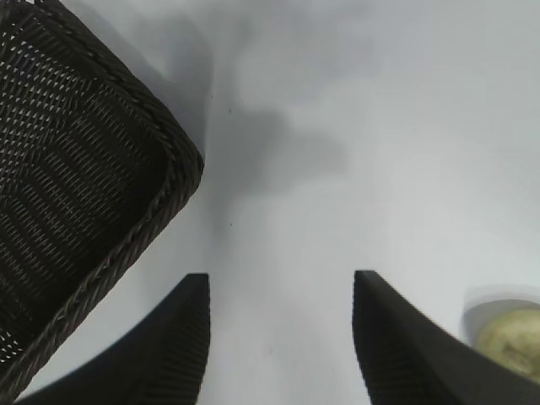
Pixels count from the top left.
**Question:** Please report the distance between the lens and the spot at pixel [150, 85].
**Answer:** 0.367 metres

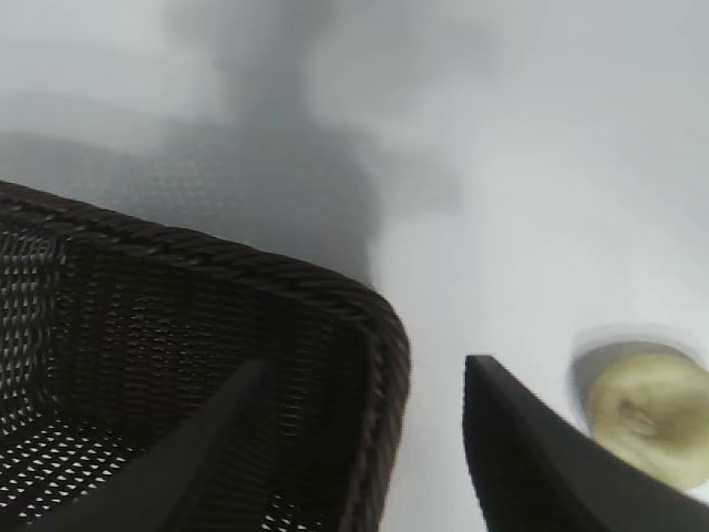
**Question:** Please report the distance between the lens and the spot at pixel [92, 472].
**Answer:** 0.336 metres

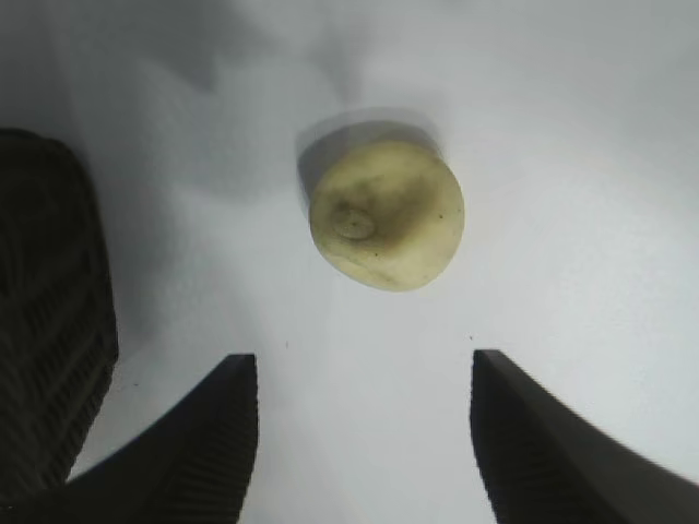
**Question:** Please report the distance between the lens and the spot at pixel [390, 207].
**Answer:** 0.216 metres

